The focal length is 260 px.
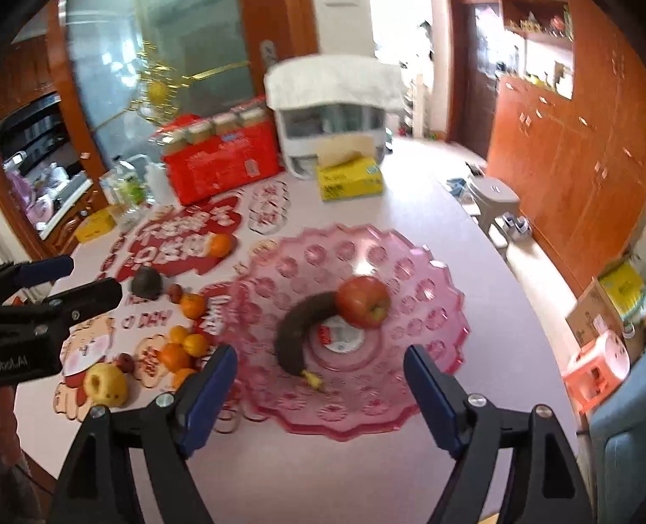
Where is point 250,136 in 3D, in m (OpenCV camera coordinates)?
(-0.174, -0.308, 0.564)

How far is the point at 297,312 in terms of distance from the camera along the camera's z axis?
0.31 meters

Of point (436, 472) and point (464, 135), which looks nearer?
point (436, 472)

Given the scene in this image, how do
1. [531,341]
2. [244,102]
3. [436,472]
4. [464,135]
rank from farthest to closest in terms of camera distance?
[464,135]
[244,102]
[531,341]
[436,472]

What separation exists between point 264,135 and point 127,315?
1.669ft

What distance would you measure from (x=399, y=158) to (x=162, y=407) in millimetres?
755

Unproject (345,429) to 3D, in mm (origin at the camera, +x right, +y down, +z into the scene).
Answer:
(19, 138, 181)

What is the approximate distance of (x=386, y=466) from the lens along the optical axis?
200 mm

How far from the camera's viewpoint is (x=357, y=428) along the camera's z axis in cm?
18.1

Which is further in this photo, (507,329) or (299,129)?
(299,129)

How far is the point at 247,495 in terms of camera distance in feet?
0.60

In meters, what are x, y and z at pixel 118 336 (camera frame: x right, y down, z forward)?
(-0.363, 0.126, 0.340)

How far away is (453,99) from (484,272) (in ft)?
9.99

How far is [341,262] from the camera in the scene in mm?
364

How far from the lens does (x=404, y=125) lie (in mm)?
2853

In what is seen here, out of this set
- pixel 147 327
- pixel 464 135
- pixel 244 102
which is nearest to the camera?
pixel 147 327

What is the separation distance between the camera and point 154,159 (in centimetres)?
68.5

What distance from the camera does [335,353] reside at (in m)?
0.30

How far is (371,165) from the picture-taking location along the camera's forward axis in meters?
0.51

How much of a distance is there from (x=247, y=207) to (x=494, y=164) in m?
2.04

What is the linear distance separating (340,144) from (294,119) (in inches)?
4.80

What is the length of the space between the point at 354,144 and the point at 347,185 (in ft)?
0.30

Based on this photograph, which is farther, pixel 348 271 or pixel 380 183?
pixel 380 183
